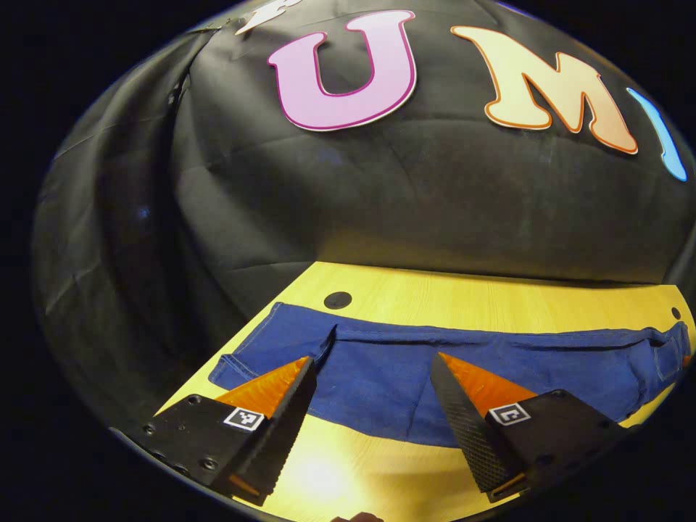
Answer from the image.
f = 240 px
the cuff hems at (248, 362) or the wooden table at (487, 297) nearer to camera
The cuff hems
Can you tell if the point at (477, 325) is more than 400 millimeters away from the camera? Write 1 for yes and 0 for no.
0
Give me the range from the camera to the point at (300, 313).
Approx. 404 millimeters
